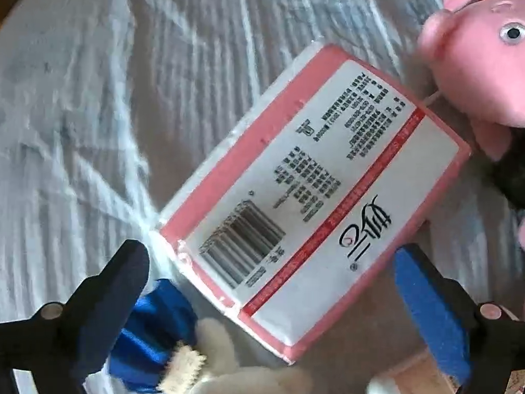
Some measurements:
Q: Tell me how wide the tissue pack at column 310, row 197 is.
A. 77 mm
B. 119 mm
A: A
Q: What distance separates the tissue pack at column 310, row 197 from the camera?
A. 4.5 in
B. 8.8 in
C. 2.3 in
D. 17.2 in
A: A
